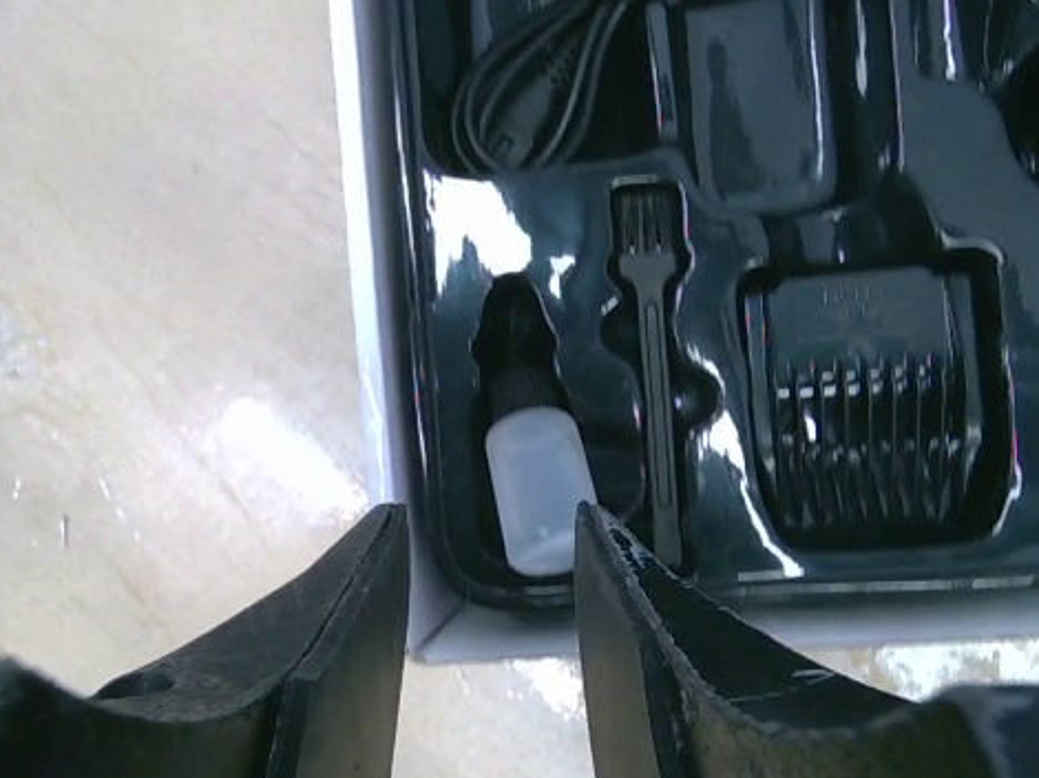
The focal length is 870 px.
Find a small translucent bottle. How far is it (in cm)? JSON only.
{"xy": [540, 476], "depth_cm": 19.0}
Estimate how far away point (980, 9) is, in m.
0.181
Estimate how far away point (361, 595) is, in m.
0.100
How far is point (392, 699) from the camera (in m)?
0.122
